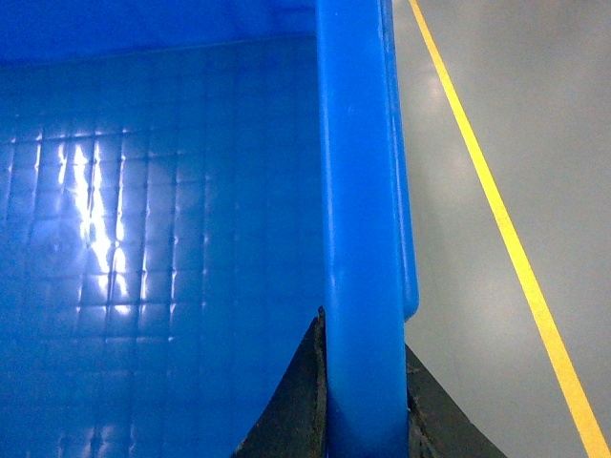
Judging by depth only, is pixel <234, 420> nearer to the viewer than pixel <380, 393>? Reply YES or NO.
NO
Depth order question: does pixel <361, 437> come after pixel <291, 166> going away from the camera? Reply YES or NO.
NO
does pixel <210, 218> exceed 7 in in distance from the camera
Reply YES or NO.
YES
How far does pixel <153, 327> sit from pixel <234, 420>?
3.0 in
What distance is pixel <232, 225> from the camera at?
9.9 in
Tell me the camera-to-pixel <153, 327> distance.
9.6 in
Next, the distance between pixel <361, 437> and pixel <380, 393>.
0.3 in
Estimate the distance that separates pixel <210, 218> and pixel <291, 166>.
2.5 in
